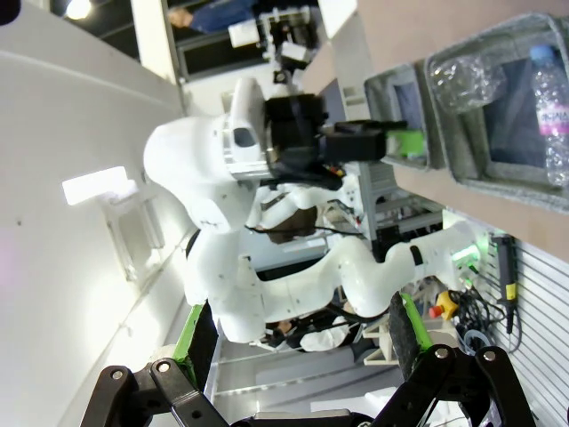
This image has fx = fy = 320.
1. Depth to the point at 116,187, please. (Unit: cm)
It's 285.6 centimeters away.
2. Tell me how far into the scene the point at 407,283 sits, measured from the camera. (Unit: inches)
Maybe 31.7 inches.
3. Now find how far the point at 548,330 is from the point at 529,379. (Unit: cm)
They're about 17.3 centimeters apart.
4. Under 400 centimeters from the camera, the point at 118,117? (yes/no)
Yes
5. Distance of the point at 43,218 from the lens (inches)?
It's about 69.4 inches away.
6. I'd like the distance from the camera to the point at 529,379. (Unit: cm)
It's 58.5 centimeters away.
